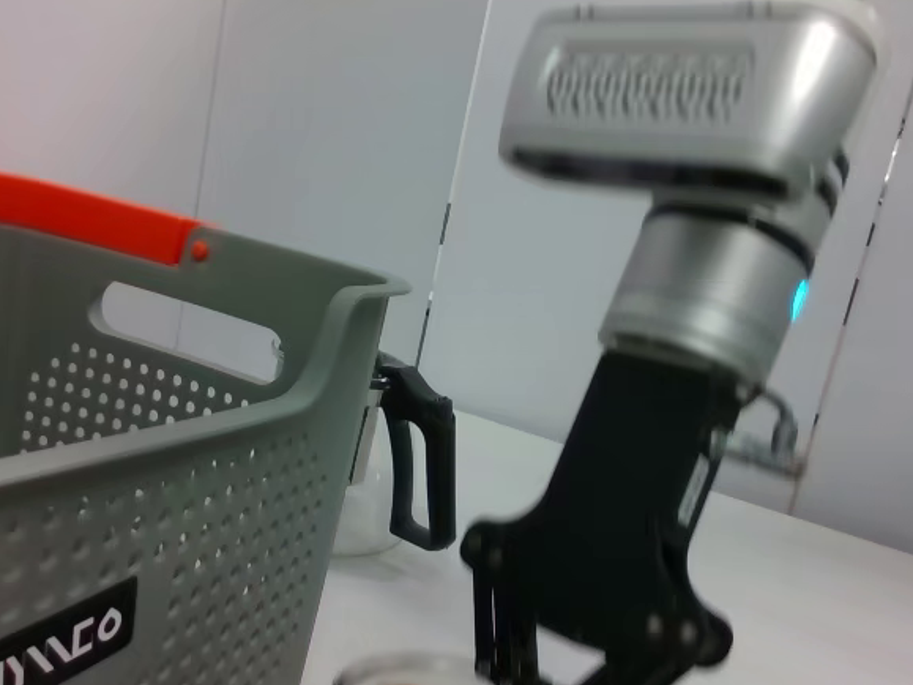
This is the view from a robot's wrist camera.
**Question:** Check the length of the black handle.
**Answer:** 10.9 cm

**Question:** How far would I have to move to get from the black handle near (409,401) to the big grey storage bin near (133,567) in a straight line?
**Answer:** 30.3 cm

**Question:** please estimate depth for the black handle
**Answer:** 55.9 cm

